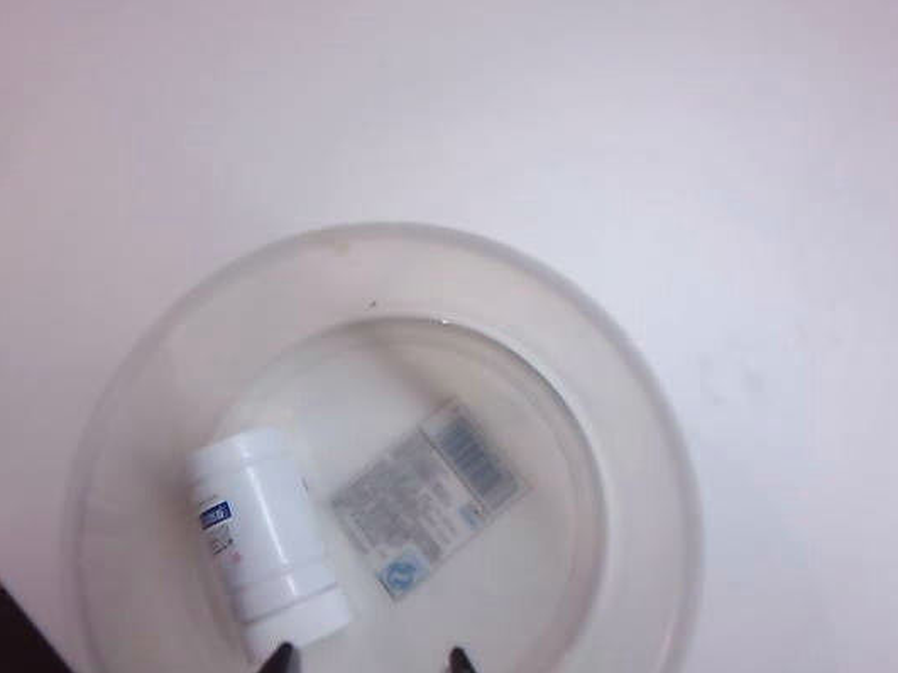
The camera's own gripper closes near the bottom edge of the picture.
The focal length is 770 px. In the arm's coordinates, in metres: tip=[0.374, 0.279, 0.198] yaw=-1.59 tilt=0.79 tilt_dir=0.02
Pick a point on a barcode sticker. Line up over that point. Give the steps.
Barcode sticker: at (420, 503)
Where the gripper would land: (431, 579)
Offset right in the image ≈ -0.004 m
Offset up in the image ≈ 0.024 m
Image right, in the arm's axes = (cos(yaw), sin(yaw)) = (cos(-1.59), sin(-1.59)) = (-0.019, -1.000)
Image up, in the arm's axes = (-sin(yaw), cos(yaw)) = (1.000, -0.019)
Move = offset right * image right + offset up * image up = -0.004 * (-0.019, -1.000) + 0.024 * (1.000, -0.019) = (0.024, 0.004) m
New position = tip + move = (0.374, 0.279) + (0.024, 0.004) = (0.398, 0.283) m
Length of the move = sqrt(0.024^2 + 0.004^2) = 0.024 m
Lined up to begin with (within 0.02 m)? 0.024 >= 0.02, so no
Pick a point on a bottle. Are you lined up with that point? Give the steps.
Bottle: at (251, 499)
Where the gripper would land: (431, 579)
Offset right in the image ≈ -0.052 m
Offset up in the image ≈ 0.023 m
Image right, in the arm's axes = (cos(yaw), sin(yaw)) = (cos(-1.59), sin(-1.59)) = (-0.019, -1.000)
Image up, in the arm's axes = (-sin(yaw), cos(yaw)) = (1.000, -0.019)
Move = offset right * image right + offset up * image up = -0.052 * (-0.019, -1.000) + 0.023 * (1.000, -0.019) = (0.024, 0.052) m
New position = tip + move = (0.374, 0.279) + (0.024, 0.052) = (0.398, 0.331) m
Length of the move = sqrt(0.024^2 + 0.052^2) = 0.057 m
Lined up (within 0.02 m)? 0.057 >= 0.02, so no
